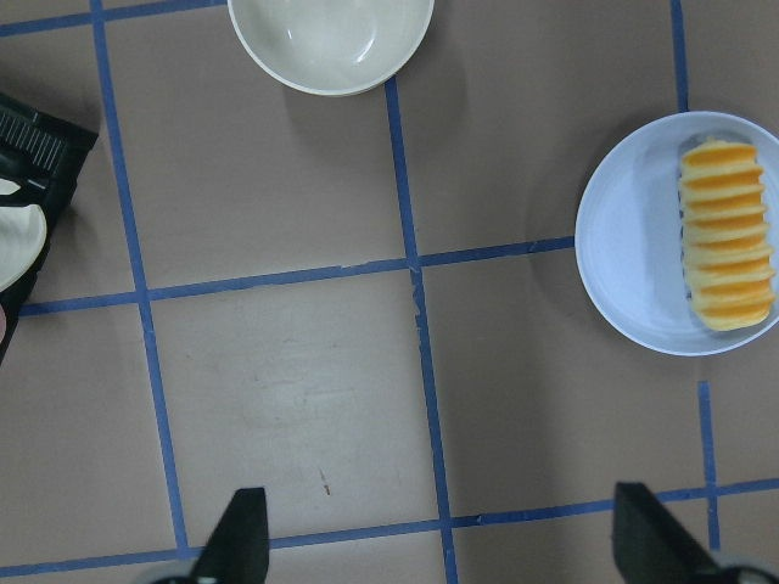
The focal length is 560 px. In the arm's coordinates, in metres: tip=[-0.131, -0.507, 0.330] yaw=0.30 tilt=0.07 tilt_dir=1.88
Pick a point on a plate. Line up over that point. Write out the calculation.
Plate: pixel (626, 231)
Where the gripper would land: (410, 341)
Error right in the picture: about 0.187 m
Error up in the picture: about 0.093 m
Picture right, in the arm's axes = (cos(yaw), sin(yaw)) = (cos(0.30), sin(0.30)) = (0.955, 0.296)
Picture up, in the arm's axes = (-sin(yaw), cos(yaw)) = (-0.296, 0.955)
Move = error right * picture right + error up * picture up = 0.187 * (0.955, 0.296) + 0.093 * (-0.296, 0.955) = (0.151, 0.144) m
Target = tip + move = (-0.131, -0.507) + (0.151, 0.144) = (0.020, -0.363) m
Length of the move = sqrt(0.151^2 + 0.144^2) = 0.209 m
Lined up already (within 0.02 m)? 0.209 >= 0.02, so no
